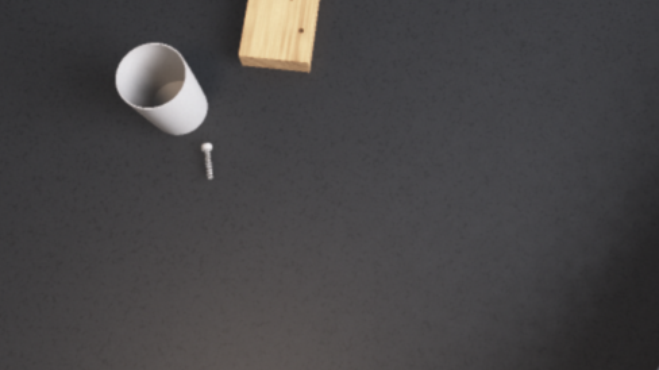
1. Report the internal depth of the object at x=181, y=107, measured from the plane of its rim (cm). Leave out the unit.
9
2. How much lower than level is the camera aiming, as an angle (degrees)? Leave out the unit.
79
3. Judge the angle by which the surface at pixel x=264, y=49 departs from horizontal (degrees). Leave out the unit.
0
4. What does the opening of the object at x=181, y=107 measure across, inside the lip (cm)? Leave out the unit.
7
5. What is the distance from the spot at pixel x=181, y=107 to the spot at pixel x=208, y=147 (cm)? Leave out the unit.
7
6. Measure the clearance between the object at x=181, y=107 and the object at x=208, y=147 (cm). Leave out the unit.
2
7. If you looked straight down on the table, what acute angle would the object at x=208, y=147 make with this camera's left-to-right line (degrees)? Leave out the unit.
80
